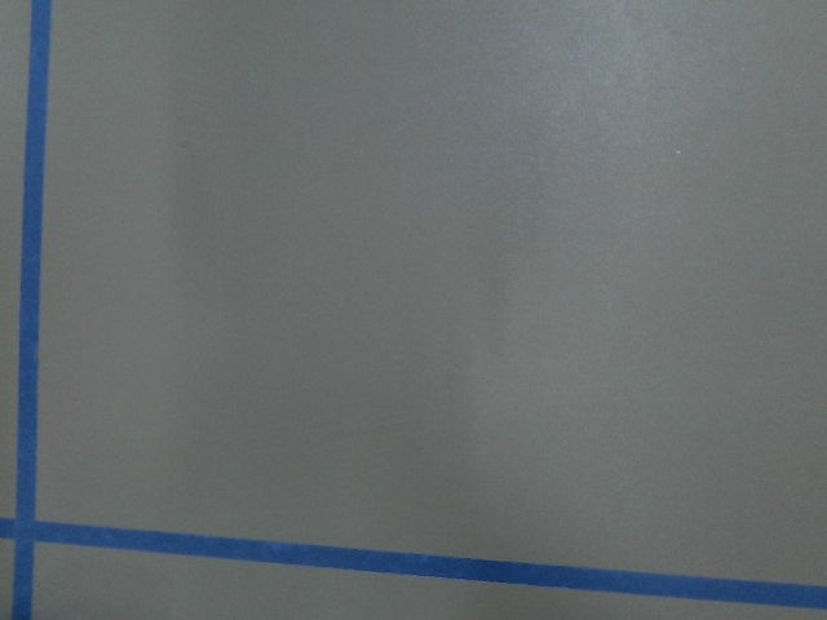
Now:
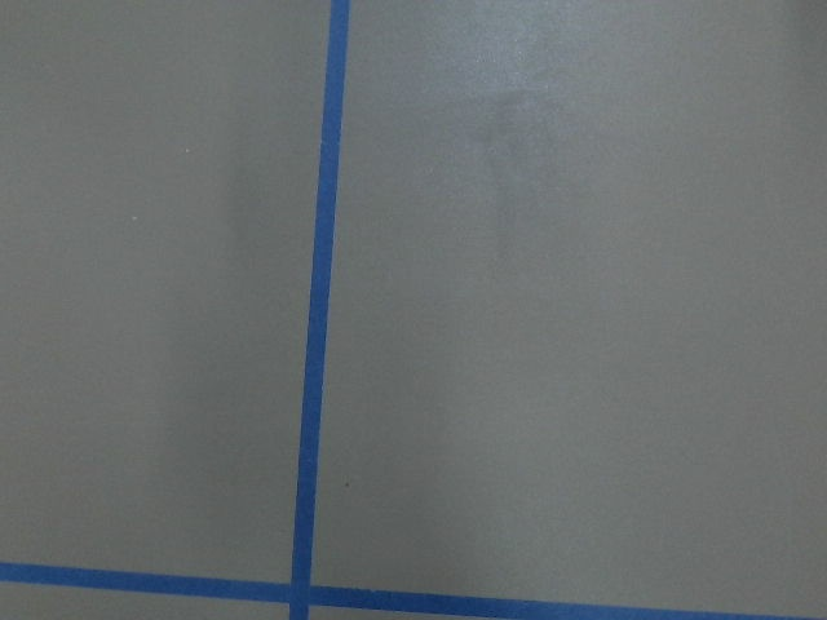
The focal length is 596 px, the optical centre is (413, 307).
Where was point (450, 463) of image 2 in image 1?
out of view
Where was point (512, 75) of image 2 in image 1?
out of view
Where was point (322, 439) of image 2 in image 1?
out of view
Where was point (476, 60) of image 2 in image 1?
out of view
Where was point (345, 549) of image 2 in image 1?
out of view
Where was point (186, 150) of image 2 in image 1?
[735, 69]
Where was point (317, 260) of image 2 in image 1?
out of view
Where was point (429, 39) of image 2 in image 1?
out of view
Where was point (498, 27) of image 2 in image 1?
out of view
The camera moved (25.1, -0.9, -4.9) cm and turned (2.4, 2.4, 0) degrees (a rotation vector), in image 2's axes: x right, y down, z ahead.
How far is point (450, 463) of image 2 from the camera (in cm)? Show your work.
In image 1: out of view, so can't triangulate
Depth ≈ 30.5 cm
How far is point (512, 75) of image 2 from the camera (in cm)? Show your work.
In image 1: out of view, so can't triangulate
Depth ≈ 31.3 cm
